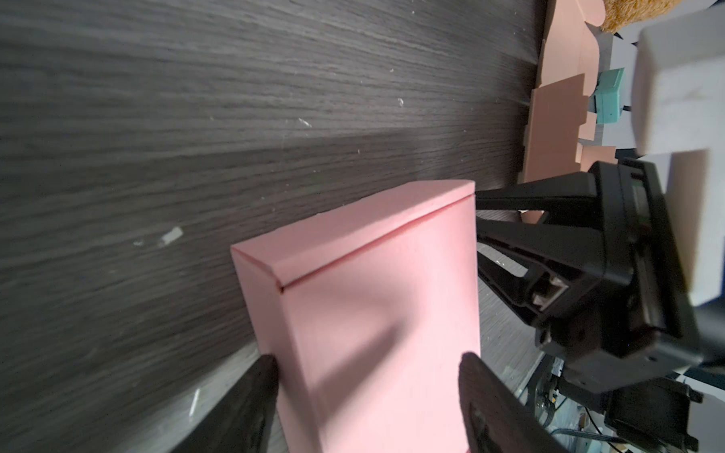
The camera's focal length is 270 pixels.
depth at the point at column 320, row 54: 4.4 inches
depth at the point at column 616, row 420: 13.9 inches
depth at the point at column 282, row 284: 2.9 inches
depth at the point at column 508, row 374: 12.4 inches
